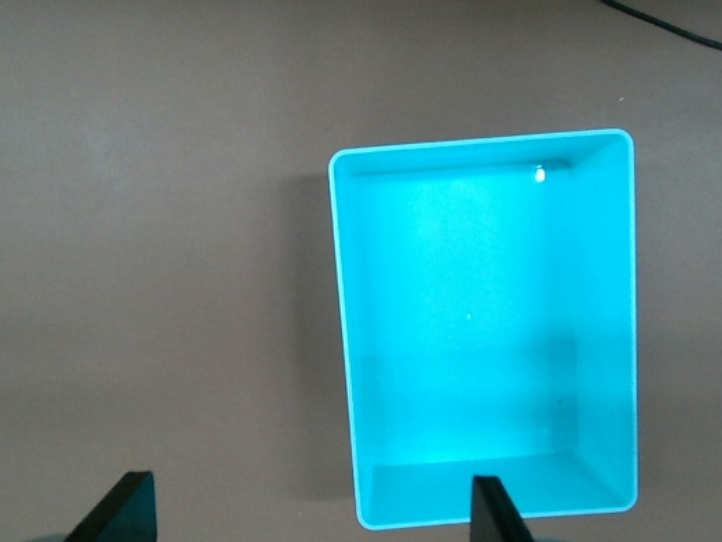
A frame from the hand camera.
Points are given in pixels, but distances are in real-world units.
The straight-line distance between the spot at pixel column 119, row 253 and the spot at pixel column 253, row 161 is 161 mm.
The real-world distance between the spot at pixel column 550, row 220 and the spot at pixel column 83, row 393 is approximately 498 mm.
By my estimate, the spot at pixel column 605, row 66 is 516 mm from the camera.
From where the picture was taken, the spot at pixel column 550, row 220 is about 526 mm away.
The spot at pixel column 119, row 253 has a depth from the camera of 528 mm.
